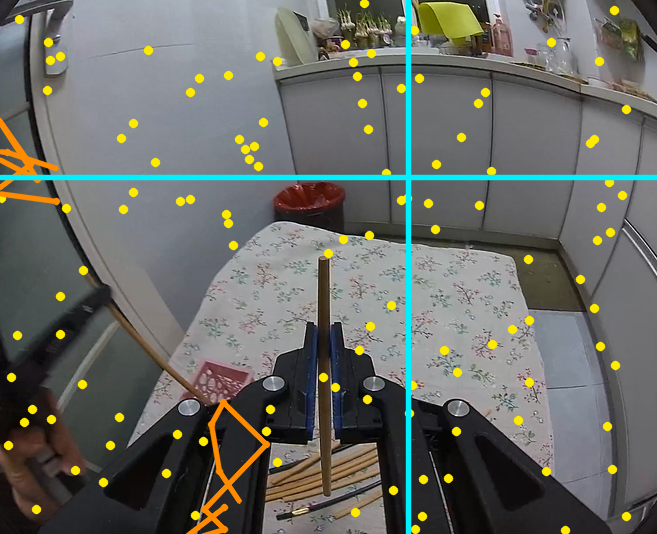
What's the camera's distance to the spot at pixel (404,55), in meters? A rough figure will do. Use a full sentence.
Judging by eye, the spot at pixel (404,55) is 0.67 meters from the camera.
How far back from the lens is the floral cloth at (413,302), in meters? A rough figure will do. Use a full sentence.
The z-distance from the camera to the floral cloth at (413,302) is 0.45 meters.
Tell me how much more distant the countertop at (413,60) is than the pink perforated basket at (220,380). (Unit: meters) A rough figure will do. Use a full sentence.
The depth of the countertop at (413,60) exceeds that of the pink perforated basket at (220,380) by 0.37 meters.
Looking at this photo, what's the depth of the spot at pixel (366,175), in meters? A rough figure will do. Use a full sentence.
Looking through the camera, the spot at pixel (366,175) is about 1.02 meters away.
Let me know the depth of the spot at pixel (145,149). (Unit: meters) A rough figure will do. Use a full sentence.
In camera coordinates, the spot at pixel (145,149) has a depth of 0.44 meters.
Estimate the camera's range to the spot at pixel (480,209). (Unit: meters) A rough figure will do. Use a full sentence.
The image puts the spot at pixel (480,209) at a depth of 0.94 meters.
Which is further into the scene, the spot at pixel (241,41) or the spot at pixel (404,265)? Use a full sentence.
Comparing the spot at pixel (404,265) and the spot at pixel (241,41), the more distant object is the spot at pixel (241,41).
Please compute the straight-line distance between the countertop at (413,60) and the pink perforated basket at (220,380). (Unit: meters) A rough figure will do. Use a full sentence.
The distance from the countertop at (413,60) to the pink perforated basket at (220,380) is 1.01 meters.
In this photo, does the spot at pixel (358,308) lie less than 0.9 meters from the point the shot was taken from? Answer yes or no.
Yes.
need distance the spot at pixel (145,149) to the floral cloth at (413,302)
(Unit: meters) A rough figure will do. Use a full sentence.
The estimated distance from the floral cloth at (413,302) to the spot at pixel (145,149) is 0.62 meters.
